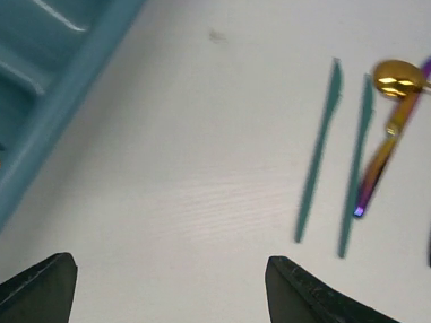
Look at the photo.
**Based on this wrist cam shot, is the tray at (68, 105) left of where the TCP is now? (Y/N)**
Y

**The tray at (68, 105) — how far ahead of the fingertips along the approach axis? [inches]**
5.1

